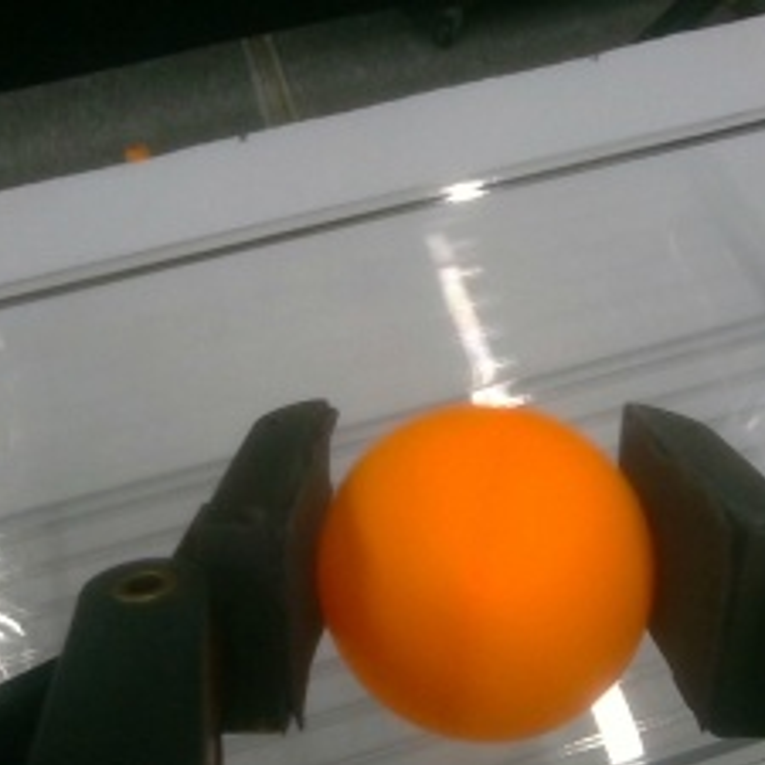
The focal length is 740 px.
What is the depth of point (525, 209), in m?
0.222
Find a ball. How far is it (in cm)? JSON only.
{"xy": [481, 579], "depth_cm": 7.6}
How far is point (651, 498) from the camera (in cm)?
8.7
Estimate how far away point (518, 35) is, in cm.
124.7
